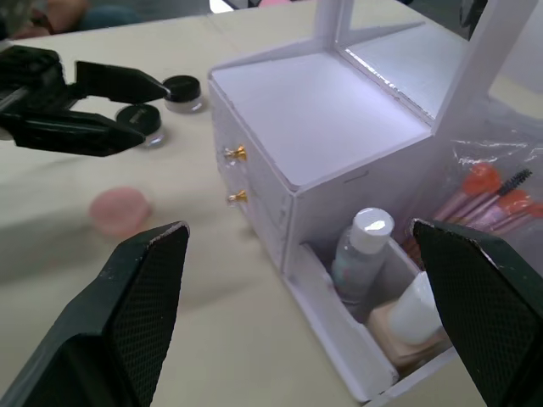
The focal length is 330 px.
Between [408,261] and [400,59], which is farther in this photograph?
[400,59]

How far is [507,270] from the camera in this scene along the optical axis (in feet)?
0.217

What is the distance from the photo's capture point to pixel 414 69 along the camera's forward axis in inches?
11.17

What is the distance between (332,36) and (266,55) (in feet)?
0.223

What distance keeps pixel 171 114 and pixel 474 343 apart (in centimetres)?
43.5

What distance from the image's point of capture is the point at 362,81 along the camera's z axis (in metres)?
0.284

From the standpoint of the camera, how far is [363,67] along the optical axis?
29.2 centimetres

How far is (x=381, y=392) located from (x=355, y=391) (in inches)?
1.28

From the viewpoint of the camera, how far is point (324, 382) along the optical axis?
24.4cm

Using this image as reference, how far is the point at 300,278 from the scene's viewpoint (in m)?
0.268

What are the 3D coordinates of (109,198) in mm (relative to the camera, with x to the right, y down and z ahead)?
(-166, -3, 337)

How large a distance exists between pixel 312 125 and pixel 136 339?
20.8 cm

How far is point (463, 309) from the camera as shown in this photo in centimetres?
7.7

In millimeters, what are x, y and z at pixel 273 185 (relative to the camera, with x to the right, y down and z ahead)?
(0, -11, 223)

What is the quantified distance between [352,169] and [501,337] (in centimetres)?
15.5

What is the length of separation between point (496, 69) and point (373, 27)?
0.167 metres

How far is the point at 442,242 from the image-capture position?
0.285 feet

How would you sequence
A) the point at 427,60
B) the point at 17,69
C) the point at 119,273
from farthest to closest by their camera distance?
the point at 427,60 > the point at 17,69 > the point at 119,273

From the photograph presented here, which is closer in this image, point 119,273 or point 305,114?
point 119,273

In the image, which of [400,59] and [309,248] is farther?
[400,59]

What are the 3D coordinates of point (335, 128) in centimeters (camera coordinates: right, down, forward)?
(4.6, -5.4, 24.3)

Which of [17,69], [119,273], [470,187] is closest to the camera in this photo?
[119,273]

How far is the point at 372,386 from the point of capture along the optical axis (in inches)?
8.38
